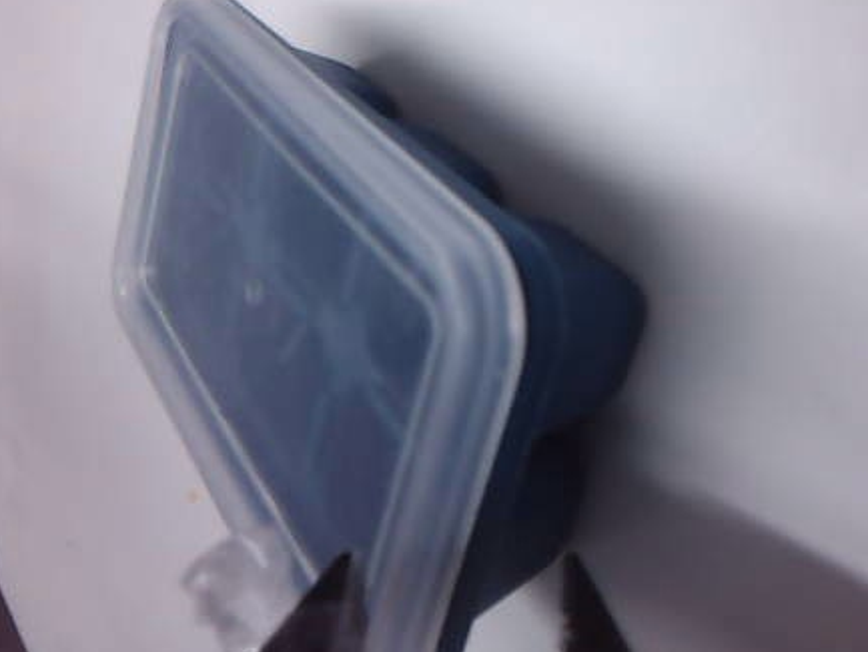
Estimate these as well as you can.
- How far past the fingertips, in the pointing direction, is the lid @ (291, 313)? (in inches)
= 1.9
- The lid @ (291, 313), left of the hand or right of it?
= left
